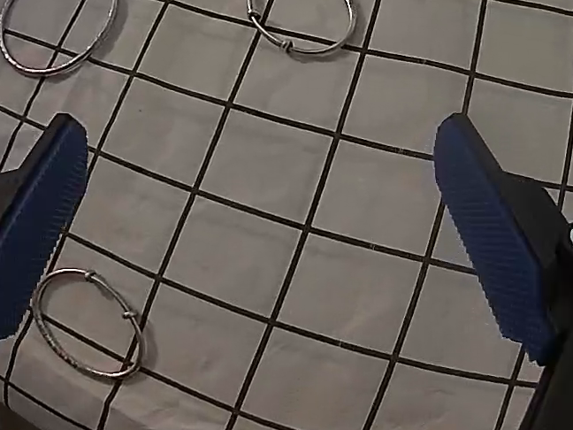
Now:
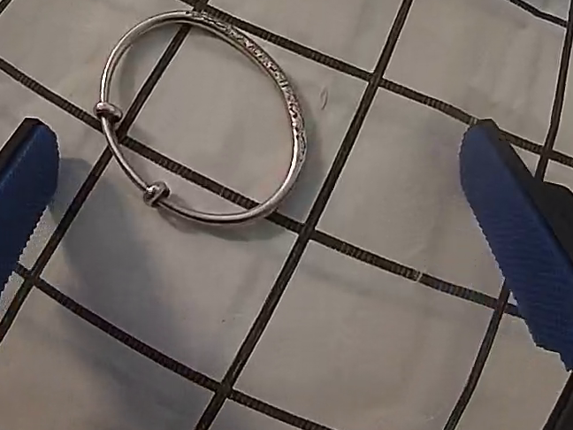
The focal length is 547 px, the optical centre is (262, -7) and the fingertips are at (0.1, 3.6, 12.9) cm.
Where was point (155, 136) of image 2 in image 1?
[279, 22]
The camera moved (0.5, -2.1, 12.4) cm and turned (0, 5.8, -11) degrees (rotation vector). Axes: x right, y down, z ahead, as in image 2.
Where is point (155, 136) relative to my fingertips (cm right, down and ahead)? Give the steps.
Same point in image 1: (279, 22)
Lens distortion: small
With the camera's turn undone = (279, 22) rotated by (0, -5.8, 11) degrees = (218, 19)
Shift in y = 19 - 136 = -117 px
Pixels from centre = 19 - (-7) = 26 px
Depth = (focal length * move down - pixels from centre * move ahead) / shift = (547 * (-2.1) - 26 * 12.4) / (-117) = (-1148.7 - 322.4) / (-117) = -1471.1 / (-117) = 12.6 cm
Right of the camera ~ -2.6 cm
Down from the camera ~ 3.4 cm
From the fingertips = (right, down, depth) - fingertips = (-2.6, 3.4, 12.6) - (0.1, 3.6, 12.9) = (-2.7, -0.2, -0.3) cm
Between the fingers? maybe
